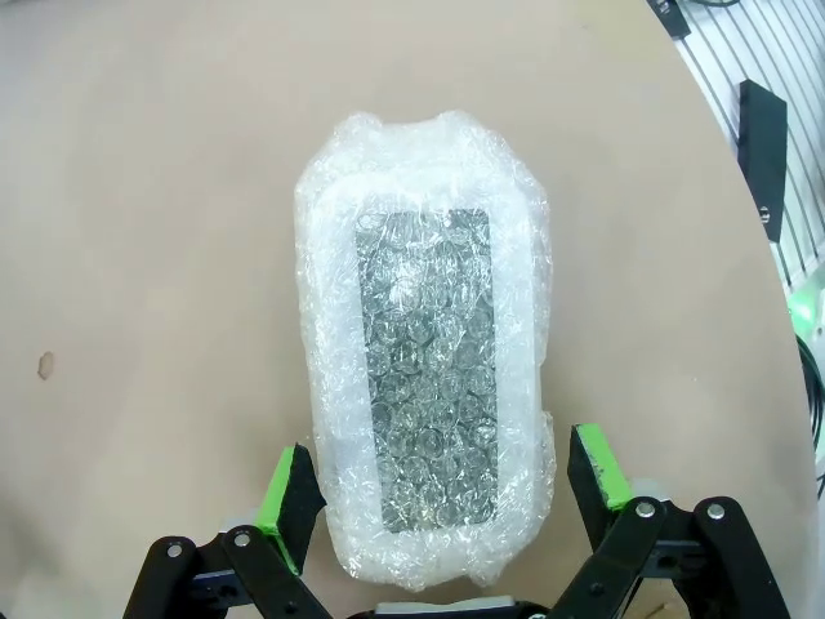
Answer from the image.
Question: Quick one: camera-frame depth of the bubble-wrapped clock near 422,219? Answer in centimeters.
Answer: 13.8 centimeters

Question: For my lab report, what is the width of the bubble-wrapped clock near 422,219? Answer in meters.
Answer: 0.077 meters

